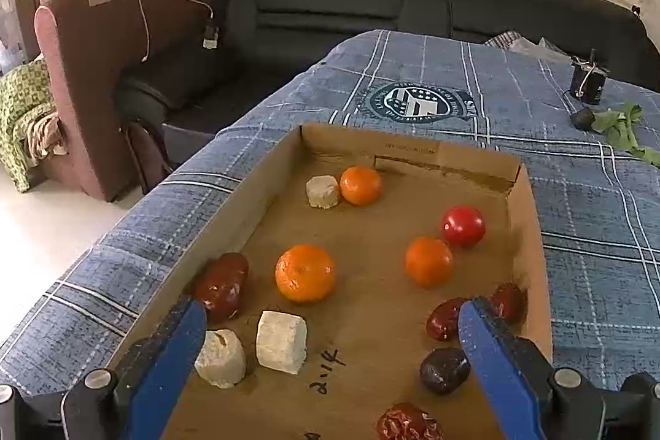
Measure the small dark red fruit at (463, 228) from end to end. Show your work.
True size ≈ 2.9 cm
Endpoints: (463, 205), (463, 247)
Size in the image = 247 - 205 = 42 px
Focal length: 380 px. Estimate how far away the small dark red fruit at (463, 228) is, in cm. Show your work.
Depth = focal length * true size / size in the image = 380 * 2.9 / 42 = 26.2 cm
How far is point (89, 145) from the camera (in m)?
1.257
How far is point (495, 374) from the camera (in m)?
0.083
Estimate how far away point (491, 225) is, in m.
0.280
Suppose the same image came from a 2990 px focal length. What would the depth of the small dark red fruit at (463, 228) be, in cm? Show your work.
Depth = focal length * true size / size in the image = 2990 * 2.9 / 42 = 206.5 cm
